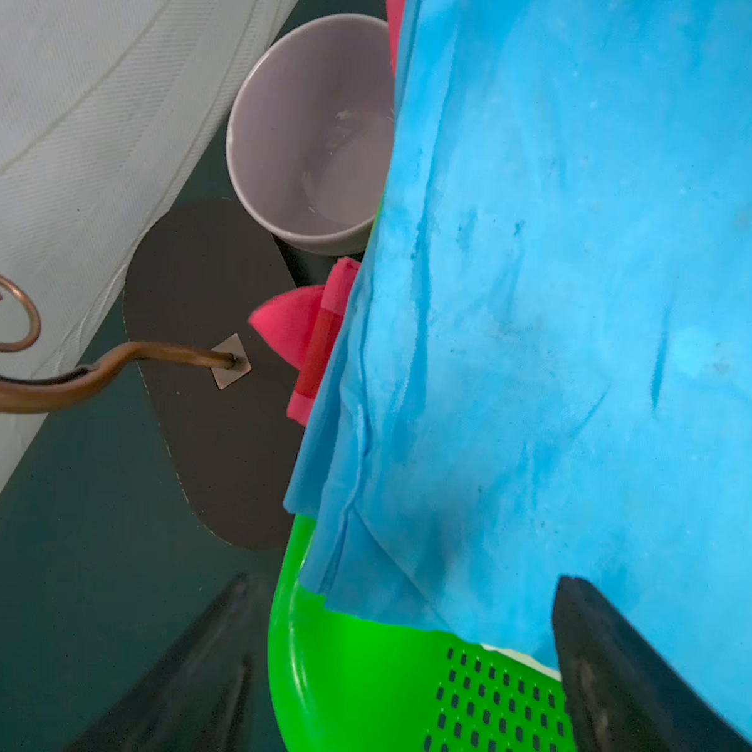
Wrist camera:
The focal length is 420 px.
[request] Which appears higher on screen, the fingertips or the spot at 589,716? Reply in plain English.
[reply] The fingertips are higher in the picture.
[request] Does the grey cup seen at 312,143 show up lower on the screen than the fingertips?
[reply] No.
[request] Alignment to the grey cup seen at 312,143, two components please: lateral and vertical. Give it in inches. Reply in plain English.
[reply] About 2.5 in left and 3.4 in up.
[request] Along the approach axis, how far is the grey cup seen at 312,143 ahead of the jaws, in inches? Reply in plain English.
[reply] 9.4 in along the approach axis.
